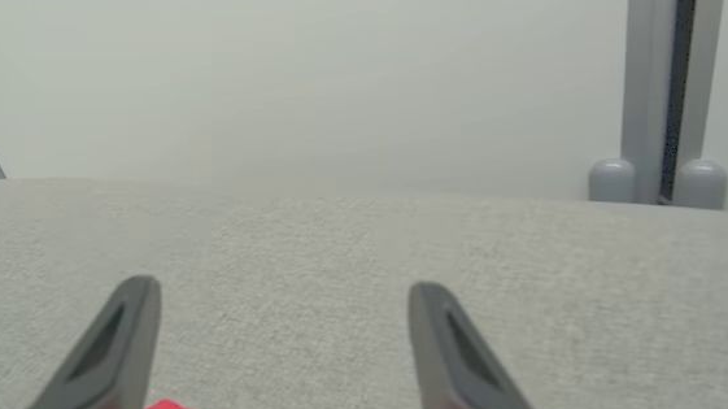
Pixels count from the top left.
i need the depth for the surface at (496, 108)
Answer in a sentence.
That's 64.6 centimeters.

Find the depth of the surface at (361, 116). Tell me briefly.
70.9 centimeters.

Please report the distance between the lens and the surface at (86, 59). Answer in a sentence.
Its depth is about 84.0 centimeters.

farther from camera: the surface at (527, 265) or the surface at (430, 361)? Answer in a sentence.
The surface at (527, 265) is further.

